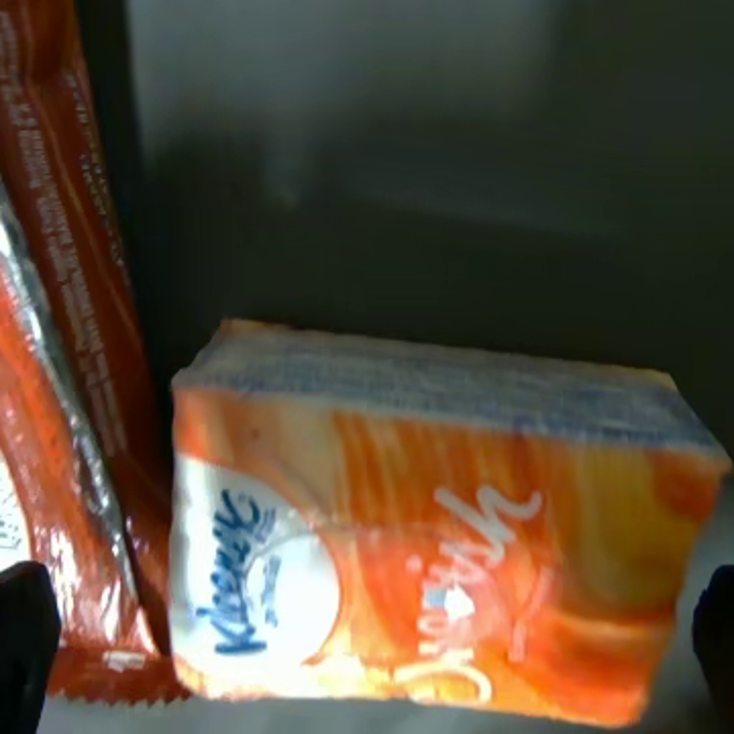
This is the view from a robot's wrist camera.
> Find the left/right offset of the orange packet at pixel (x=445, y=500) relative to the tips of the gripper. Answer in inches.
Close to 0.4 inches right.
